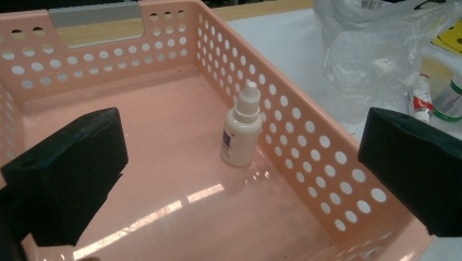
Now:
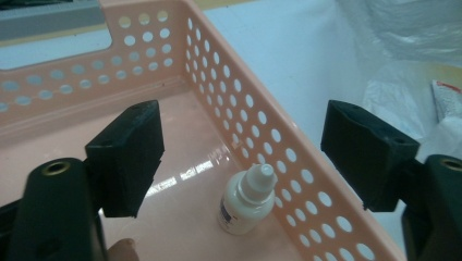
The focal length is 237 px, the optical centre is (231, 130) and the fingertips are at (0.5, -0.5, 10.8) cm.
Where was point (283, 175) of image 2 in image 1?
[270, 110]
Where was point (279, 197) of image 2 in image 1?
[268, 133]
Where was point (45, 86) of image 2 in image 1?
[95, 63]
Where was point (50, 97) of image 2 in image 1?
[97, 73]
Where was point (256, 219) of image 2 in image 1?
[250, 135]
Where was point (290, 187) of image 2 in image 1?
[275, 118]
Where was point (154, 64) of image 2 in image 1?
[173, 53]
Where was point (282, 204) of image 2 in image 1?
[271, 139]
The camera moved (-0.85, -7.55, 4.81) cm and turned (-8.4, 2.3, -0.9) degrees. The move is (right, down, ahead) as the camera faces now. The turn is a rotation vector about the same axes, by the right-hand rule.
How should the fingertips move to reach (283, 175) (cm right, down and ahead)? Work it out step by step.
Match in image 1: (270, 110)
Lens distortion: small
With the camera's turn undone = (270, 110) rotated by (8.4, -2.3, 0.9) degrees = (262, 75)
Disparity in y = 75 − 175 = -100 px
Pixels from centre = 75 − 130 = -55 px
Depth = (focal length × move down − pixels from centre × move ahead) / disparity = (237 × (-7.55) − (-55) × 4.81) / (-100) = (-1789.35 − (-264.55)) / (-100) = -1524.8 / (-100) = 15.2 cm
Right of the camera = (x − centre x) × depth / focal length = (283 − 231) × 15.2 / 237 = 3.3 cm
Down from the camera = (y − centre y) × depth / focal length = (175 − 130) × 15.2 / 237 = 2.9 cm
From the fingertips = (right, down, depth) − fingertips = (3.3, 2.9, 15.2) − (0.5, -0.5, 10.8) = (2.8, 3.4, 4.4) cm
Would the fingertips close on that exact spot? no
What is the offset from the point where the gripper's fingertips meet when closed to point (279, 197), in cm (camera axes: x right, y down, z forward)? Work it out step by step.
Match in image 1: (268, 133)
Lens distortion: small
With the camera's turn undone = (268, 133) rotated by (8.4, -2.3, 0.9) degrees = (259, 99)
Disparity in y = 99 − 197 = -98 px
Pixels from centre = 99 − 130 = -31 px
Depth = (focal length × move down − pixels from centre × move ahead) / disparity = (237 × (-7.55) − (-31) × 4.81) / (-98) = (-1789.35 − (-149.11)) / (-98) = -1640.24 / (-98) = 16.7 cm
Right of the camera = (x − centre x) × depth / focal length = (279 − 231) × 16.7 / 237 = 3.4 cm
Down from the camera = (y − centre y) × depth / focal length = (197 − 130) × 16.7 / 237 = 4.7 cm
From the fingertips = (right, down, depth) − fingertips = (3.4, 4.7, 16.7) − (0.5, -0.5, 10.8) = (2.9, 5.2, 5.9) cm
Would the fingertips close on that exact spot? no
